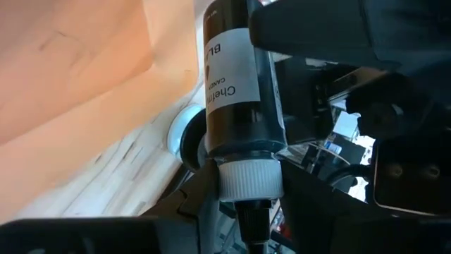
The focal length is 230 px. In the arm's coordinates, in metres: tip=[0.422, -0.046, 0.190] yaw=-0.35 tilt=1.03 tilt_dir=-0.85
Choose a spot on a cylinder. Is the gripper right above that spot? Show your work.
Cylinder: pixel (244, 137)
Spot straight below the gripper: (38, 53)
Error right in the image: about 0.000 m
Error up in the image: about 0.019 m, after correcting for the viewing angle (in raw pixels, the point is below the landing spot)
Image right, in the arm's axes = (cos(yaw), sin(yaw)) = (cos(-0.35), sin(-0.35)) = (0.939, -0.343)
Image up, in the arm's axes = (-sin(yaw), cos(yaw)) = (0.343, 0.939)
Move = error right * image right + error up * image up = 0.000 * (0.939, -0.343) + 0.019 * (0.343, 0.939) = (0.007, 0.018) m
Target = tip + move = (0.422, -0.046) + (0.007, 0.018) = (0.429, -0.028) m
Length of the move = sqrt(0.007^2 + 0.018^2) = 0.019 m
Lined up (within 0.02 m)? 0.019 < 0.02, so yes
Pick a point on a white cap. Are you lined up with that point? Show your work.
White cap: pixel (249, 176)
Spot straight below the gripper: (38, 53)
Error right in the image: about -0.010 m, after correcting for the viewing angle (in raw pixels, the point is right of the landing spot)
Error up in the image: about 0.010 m, after correcting for the viewing angle (in raw pixels, the point is below the landing spot)
Image right, in the arm's axes = (cos(yaw), sin(yaw)) = (cos(-0.35), sin(-0.35)) = (0.939, -0.343)
Image up, in the arm's axes = (-sin(yaw), cos(yaw)) = (0.343, 0.939)
Move = error right * image right + error up * image up = -0.010 * (0.939, -0.343) + 0.010 * (0.343, 0.939) = (-0.006, 0.013) m
Target = tip + move = (0.422, -0.046) + (-0.006, 0.013) = (0.416, -0.033) m
Length of the move = sqrt((-0.006)^2 + 0.013^2) = 0.014 m
Lined up (within 0.02 m)? 0.014 < 0.02, so yes
